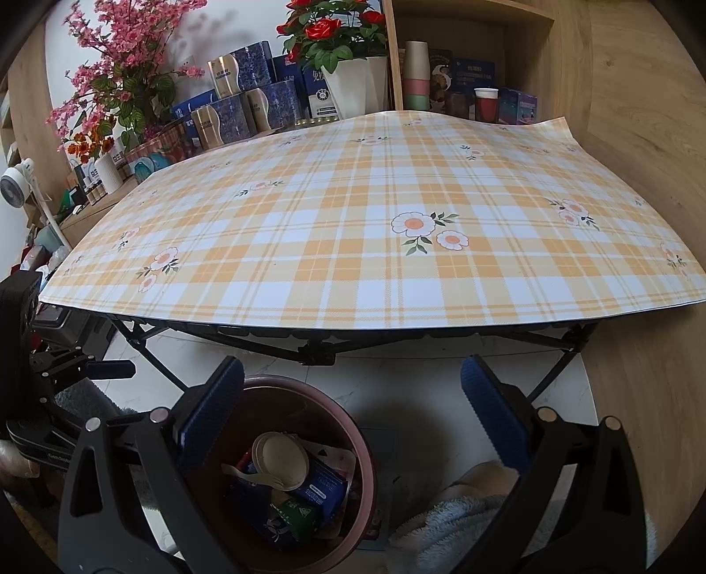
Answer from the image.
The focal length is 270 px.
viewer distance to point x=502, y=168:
31.0 cm.
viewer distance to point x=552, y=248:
19.1 cm.
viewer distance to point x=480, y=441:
49.2 cm.
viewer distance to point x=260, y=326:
17.2 cm.
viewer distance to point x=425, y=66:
48.7 cm.
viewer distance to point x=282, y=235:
24.5 cm.
